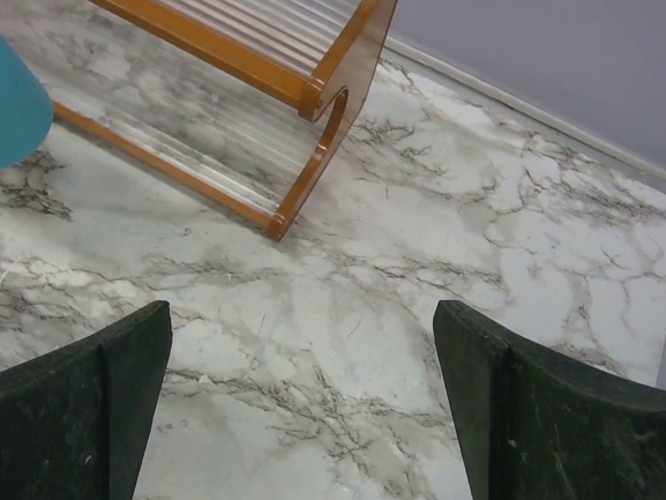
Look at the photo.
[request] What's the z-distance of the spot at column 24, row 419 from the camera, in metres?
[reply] 0.073 m
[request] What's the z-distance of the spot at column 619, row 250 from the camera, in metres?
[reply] 0.473 m
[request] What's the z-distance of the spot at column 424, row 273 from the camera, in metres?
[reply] 0.434 m
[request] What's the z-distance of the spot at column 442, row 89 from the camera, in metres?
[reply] 0.514 m
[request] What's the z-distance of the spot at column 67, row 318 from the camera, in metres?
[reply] 0.376 m
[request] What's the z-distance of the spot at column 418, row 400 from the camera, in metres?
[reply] 0.393 m
